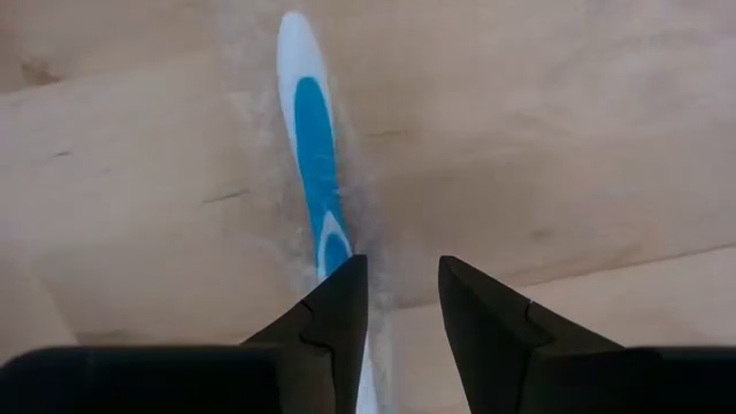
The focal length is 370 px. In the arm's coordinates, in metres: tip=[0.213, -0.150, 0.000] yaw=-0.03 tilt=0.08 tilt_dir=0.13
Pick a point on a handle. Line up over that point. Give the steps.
Handle: at (330, 248)
Going straight down, the gripper lands at: (396, 248)
Error right in the image ~ -0.023 m
Error up in the image ~ 0.000 m
Image right, in the arm's axes = (cos(yaw), sin(yaw)) = (cos(-0.03), sin(-0.03)) = (1.000, -0.030)
Image up, in the arm's axes = (-sin(yaw), cos(yaw)) = (0.030, 1.000)
Move = error right * image right + error up * image up = -0.023 * (1.000, -0.030) + 0.000 * (0.030, 1.000) = (-0.023, 0.001) m
Goal = tip + move = (0.213, -0.150) + (-0.023, 0.001) = (0.190, -0.149) m
Distance to move = sqrt((-0.023)**2 + 0.001**2) = 0.023 m
Lined up before the move (within 0.02 m)? 0.023 >= 0.02, so no
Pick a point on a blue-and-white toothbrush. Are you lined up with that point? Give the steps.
Blue-and-white toothbrush: at (311, 137)
Going straight down, the gripper lands at: (396, 248)
Error right in the image ~ -0.027 m
Error up in the image ~ 0.038 m
Image right, in the arm's axes = (cos(yaw), sin(yaw)) = (cos(-0.03), sin(-0.03)) = (1.000, -0.030)
Image up, in the arm's axes = (-sin(yaw), cos(yaw)) = (0.030, 1.000)
Move = error right * image right + error up * image up = -0.027 * (1.000, -0.030) + 0.038 * (0.030, 1.000) = (-0.026, 0.039) m
Goal = tip + move = (0.213, -0.150) + (-0.026, 0.039) = (0.187, -0.111) m
Distance to move = sqrt((-0.026)**2 + 0.039**2) = 0.047 m
Lined up (within 0.02 m)? 0.047 >= 0.02, so no
